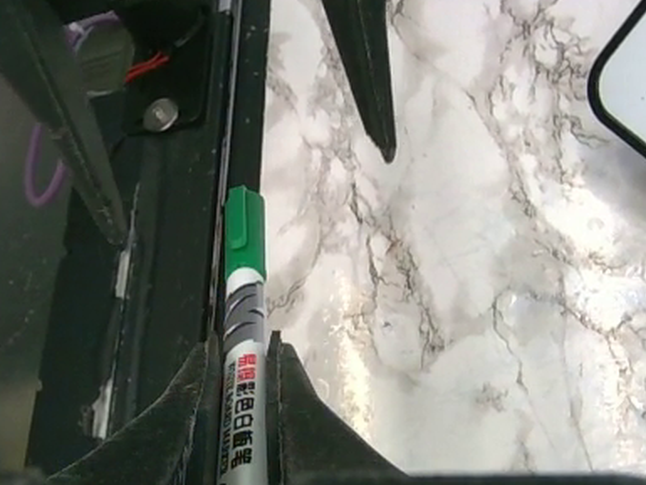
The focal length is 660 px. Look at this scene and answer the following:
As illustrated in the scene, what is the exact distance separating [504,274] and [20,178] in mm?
391

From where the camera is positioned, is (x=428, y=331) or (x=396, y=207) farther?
(x=396, y=207)

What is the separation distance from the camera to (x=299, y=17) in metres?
0.511

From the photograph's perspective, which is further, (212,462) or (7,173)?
(7,173)

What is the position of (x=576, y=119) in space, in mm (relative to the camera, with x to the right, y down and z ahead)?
(150, -72, 405)

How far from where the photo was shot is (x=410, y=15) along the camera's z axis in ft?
1.567

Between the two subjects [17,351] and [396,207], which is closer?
[396,207]

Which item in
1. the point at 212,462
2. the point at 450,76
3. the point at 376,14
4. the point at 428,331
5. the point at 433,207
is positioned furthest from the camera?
the point at 450,76

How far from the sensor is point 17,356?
1.498ft

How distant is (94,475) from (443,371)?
1.005ft

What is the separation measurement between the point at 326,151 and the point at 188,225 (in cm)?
10.9

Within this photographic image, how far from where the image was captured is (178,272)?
0.447m

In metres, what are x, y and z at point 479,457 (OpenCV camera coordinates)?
(0.081, 0.111, 0.342)

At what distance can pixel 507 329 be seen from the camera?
14.39 inches

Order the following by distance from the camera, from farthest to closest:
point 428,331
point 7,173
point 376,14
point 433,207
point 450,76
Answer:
point 7,173 > point 450,76 > point 433,207 > point 428,331 > point 376,14

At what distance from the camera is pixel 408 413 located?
1.188 feet

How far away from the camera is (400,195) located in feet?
1.377

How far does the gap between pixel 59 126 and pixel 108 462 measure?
0.112 metres

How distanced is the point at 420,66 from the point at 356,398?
228 mm

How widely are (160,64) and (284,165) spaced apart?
0.497 feet

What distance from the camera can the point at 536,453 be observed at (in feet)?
1.099

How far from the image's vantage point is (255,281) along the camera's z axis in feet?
0.541

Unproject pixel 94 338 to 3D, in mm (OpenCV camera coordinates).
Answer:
(-158, 66, 443)
